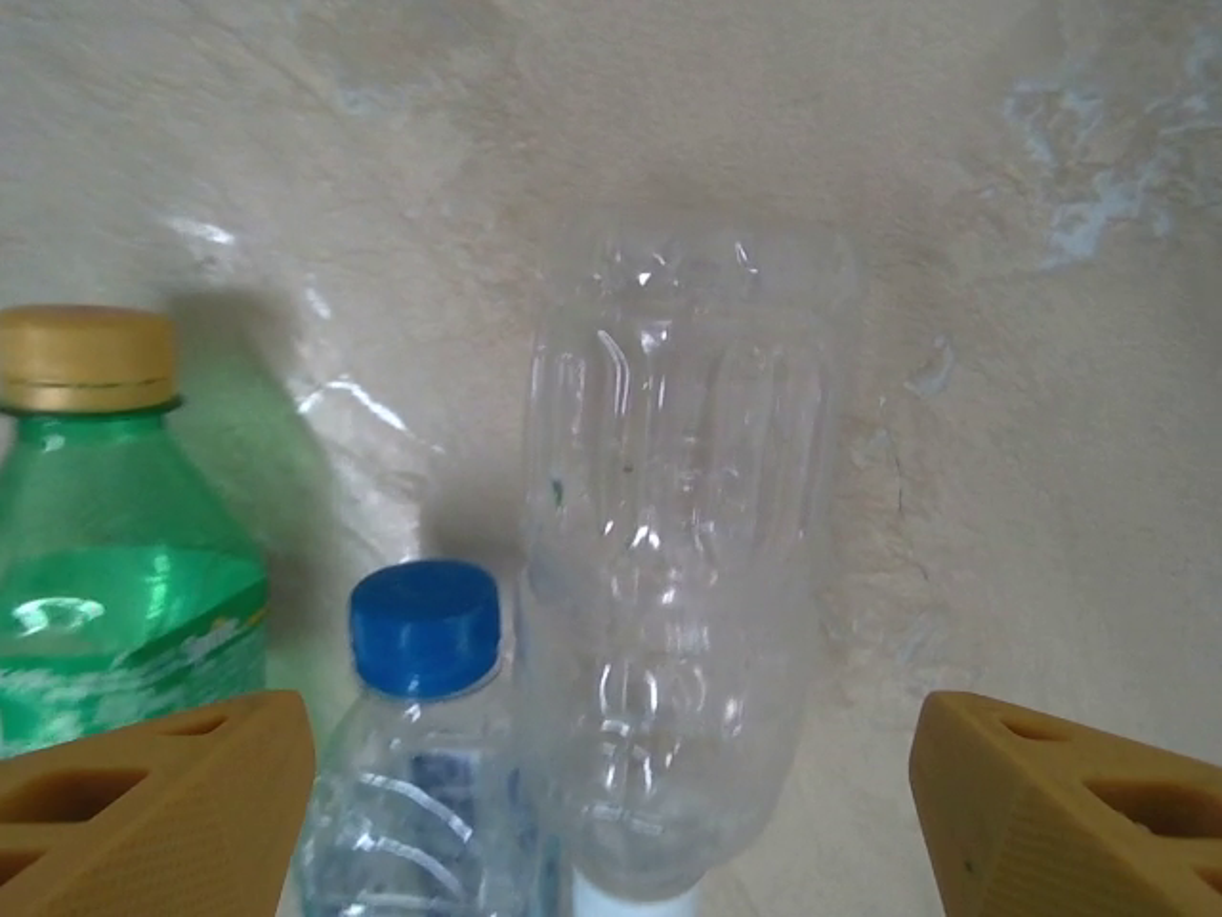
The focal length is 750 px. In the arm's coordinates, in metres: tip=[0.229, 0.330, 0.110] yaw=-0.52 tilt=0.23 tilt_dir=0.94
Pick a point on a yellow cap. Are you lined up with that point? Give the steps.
Yellow cap: pixel (69, 358)
Going straight down, the gripper lands at: (604, 499)
Offset right in the image ≈ -0.099 m
Offset up in the image ≈ 0.040 m
Image right, in the arm's axes = (cos(yaw), sin(yaw)) = (cos(-0.52), sin(-0.52)) = (0.868, -0.497)
Image up, in the arm's axes = (-sin(yaw), cos(yaw)) = (0.497, 0.868)
Move = offset right × image right + offset up × image up = -0.099 × (0.868, -0.497) + 0.040 × (0.497, 0.868) = (-0.066, 0.084) m
Target = tip + move = (0.229, 0.330) + (-0.066, 0.084) = (0.163, 0.414) m
Distance to move = √((-0.066)² + 0.084²) = 0.107 m
Lined up (within 0.02 m)? 0.107 ≥ 0.02, so no
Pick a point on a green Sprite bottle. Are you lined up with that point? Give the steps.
Green Sprite bottle: pixel (134, 581)
Going straight down, the gripper lands at: (604, 499)
Offset right in the image ≈ -0.093 m
Offset up in the image ≈ -0.003 m
Image right, in the arm's axes = (cos(yaw), sin(yaw)) = (cos(-0.52), sin(-0.52)) = (0.868, -0.497)
Image up, in the arm's axes = (-sin(yaw), cos(yaw)) = (0.497, 0.868)
Move = offset right × image right + offset up × image up = -0.093 × (0.868, -0.497) + (-0.003) × (0.497, 0.868) = (-0.082, 0.044) m
Target = tip + move = (0.229, 0.330) + (-0.082, 0.044) = (0.147, 0.374) m
Distance to move = √((-0.082)² + 0.044²) = 0.093 m
Lined up (within 0.02 m)? 0.093 ≥ 0.02, so no
